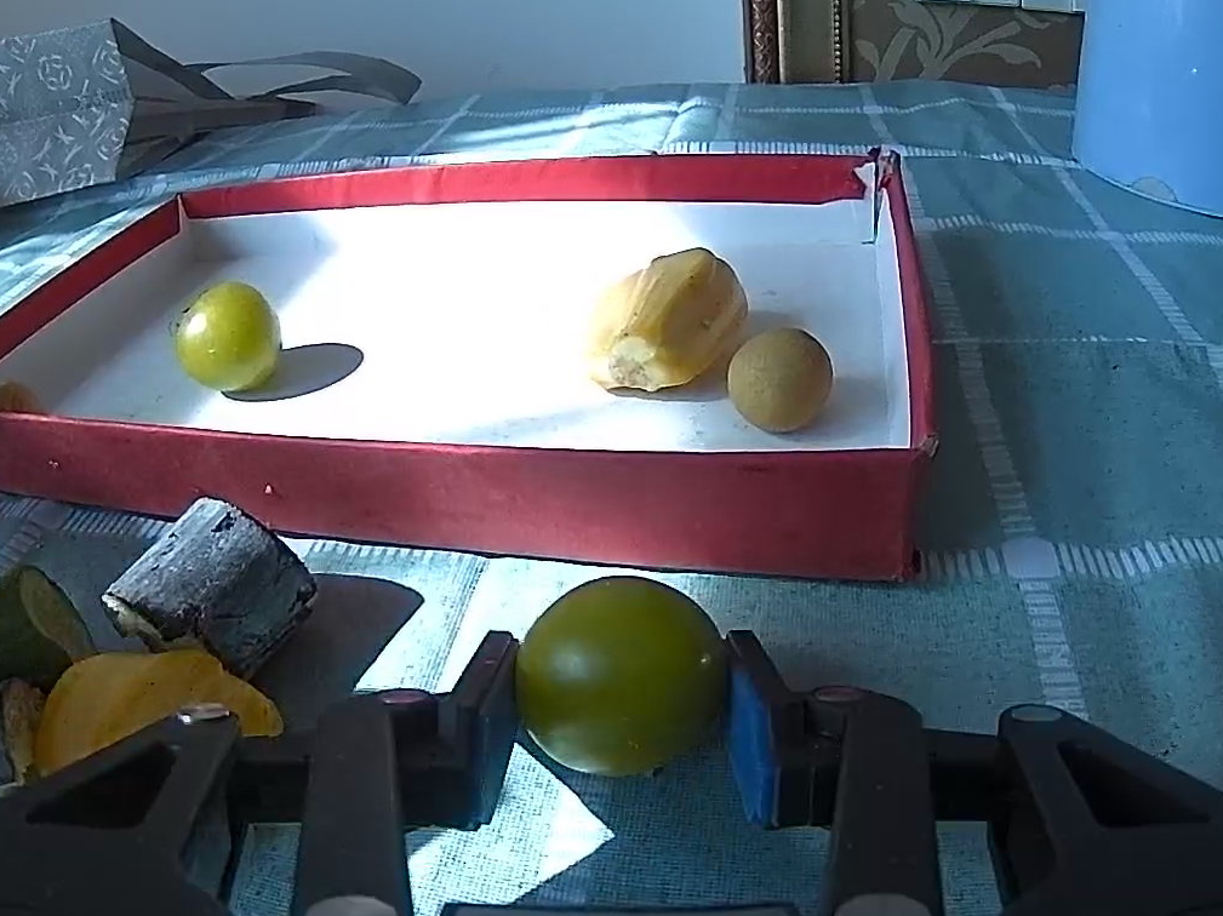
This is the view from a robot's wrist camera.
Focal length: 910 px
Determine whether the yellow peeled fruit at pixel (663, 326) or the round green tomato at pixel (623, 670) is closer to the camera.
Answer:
Pretty sure it's the round green tomato.
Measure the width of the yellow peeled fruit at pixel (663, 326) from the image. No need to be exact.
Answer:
That'd be about 5 cm.
